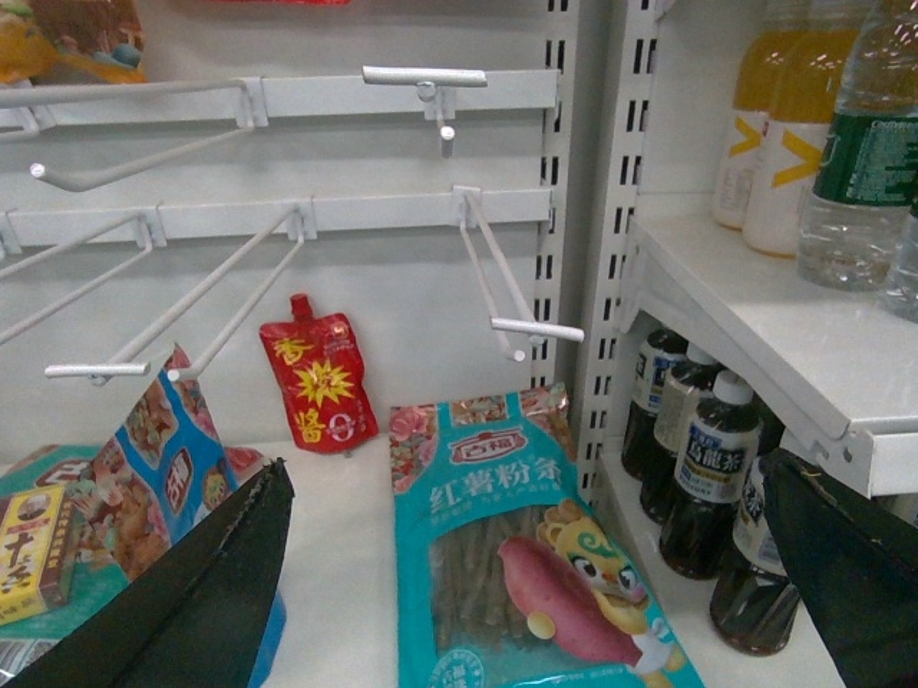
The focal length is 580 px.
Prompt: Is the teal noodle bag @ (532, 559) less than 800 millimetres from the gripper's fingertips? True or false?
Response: true

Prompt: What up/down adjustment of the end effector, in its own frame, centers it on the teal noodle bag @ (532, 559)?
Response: 285 millimetres down

